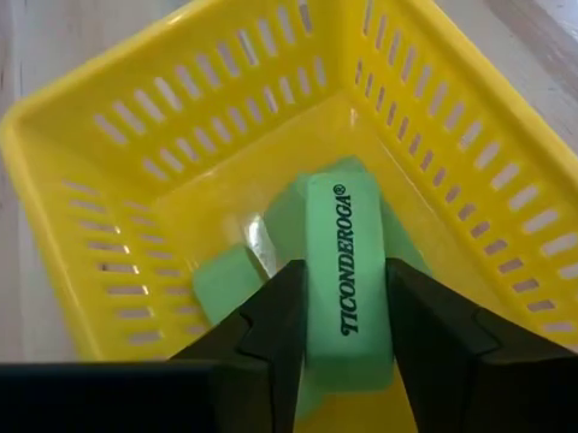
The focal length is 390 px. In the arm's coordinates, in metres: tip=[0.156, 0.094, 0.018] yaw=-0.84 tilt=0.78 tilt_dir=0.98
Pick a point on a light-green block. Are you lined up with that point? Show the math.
Light-green block: pixel (344, 295)
Going straight down, the gripper lands at: (351, 280)
Offset right in the picture ~ 0.000 m
Offset up in the picture ~ -0.006 m
Picture right, in the arm's axes = (cos(yaw), sin(yaw)) = (cos(-0.84), sin(-0.84)) = (0.667, -0.745)
Picture up, in the arm's axes = (-sin(yaw), cos(yaw)) = (0.745, 0.667)
Move = offset right * picture right + offset up * picture up = 0.000 * (0.667, -0.745) + (-0.006) * (0.745, 0.667) = (-0.004, -0.004) m
Target = tip + move = (0.156, 0.094) + (-0.004, -0.004) = (0.152, 0.090) m
Length of the move = sqrt((-0.004)**2 + (-0.004)**2) = 0.006 m
Lined up (within 0.02 m)? 0.006 < 0.02, so yes
